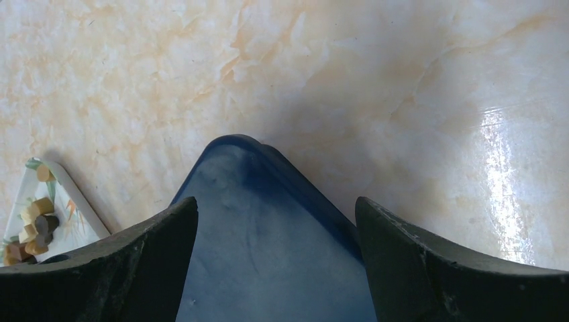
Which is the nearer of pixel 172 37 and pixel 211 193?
pixel 211 193

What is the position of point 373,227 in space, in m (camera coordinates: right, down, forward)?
(0.037, 0.027, 0.120)

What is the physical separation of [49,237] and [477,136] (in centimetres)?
51.6

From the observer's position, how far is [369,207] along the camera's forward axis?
127 mm

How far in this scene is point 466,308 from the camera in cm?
6.1

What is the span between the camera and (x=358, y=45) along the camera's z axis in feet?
0.579

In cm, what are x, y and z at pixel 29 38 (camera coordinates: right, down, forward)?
(-30.1, -14.6, 33.8)

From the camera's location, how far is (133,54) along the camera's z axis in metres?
0.266

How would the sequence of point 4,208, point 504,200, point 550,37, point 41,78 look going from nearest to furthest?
point 550,37
point 504,200
point 41,78
point 4,208

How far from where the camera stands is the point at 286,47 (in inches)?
7.78

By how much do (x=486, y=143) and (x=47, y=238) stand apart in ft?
1.702

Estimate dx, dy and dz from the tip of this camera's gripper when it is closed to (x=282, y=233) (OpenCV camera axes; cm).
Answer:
(0.2, 2.5, 3.6)

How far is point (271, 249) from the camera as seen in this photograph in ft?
0.621

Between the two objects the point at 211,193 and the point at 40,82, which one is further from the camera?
the point at 40,82

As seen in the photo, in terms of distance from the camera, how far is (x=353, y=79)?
0.600 feet

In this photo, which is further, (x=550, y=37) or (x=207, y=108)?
(x=207, y=108)

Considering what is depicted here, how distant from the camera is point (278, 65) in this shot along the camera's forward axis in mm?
203

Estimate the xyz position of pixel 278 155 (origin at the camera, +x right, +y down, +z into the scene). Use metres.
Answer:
(-0.005, -0.005, 0.210)

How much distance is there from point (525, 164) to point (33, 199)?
1.837ft

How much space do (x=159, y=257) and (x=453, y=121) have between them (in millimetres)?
163

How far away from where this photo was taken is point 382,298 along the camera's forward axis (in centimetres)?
10.9

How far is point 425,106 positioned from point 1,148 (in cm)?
57.9

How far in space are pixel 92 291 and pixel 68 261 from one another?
1.1 cm

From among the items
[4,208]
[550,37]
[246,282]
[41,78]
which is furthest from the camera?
[4,208]

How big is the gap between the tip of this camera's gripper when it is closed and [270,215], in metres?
0.038

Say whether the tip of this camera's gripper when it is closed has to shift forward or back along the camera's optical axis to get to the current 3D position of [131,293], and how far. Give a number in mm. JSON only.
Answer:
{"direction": "back", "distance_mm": 67}

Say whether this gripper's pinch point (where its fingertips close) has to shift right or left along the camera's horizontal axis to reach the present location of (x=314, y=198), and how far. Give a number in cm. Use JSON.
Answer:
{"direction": "right", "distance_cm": 2.3}
